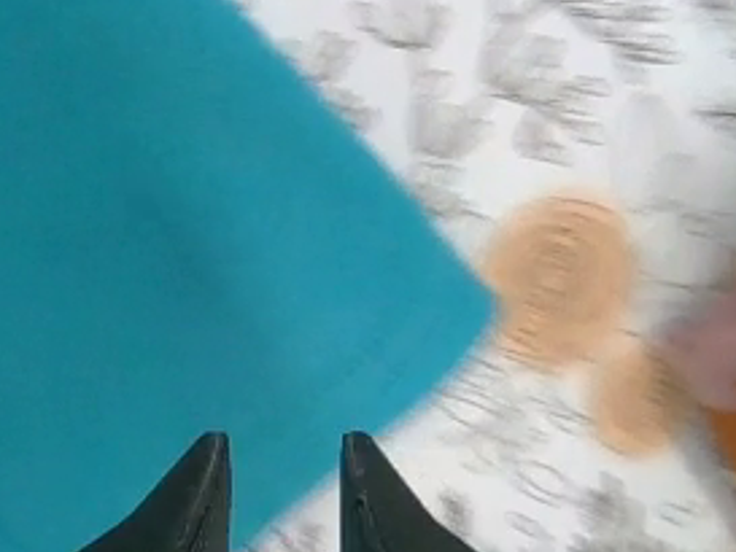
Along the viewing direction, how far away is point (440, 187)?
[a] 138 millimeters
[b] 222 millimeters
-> b
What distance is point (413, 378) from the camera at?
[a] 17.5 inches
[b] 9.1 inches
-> b
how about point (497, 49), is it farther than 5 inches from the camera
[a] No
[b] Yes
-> b
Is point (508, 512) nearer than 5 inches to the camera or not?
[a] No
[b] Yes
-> a
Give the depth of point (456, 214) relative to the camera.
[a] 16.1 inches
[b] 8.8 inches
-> b
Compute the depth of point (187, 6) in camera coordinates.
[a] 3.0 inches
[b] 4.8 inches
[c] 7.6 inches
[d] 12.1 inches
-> c
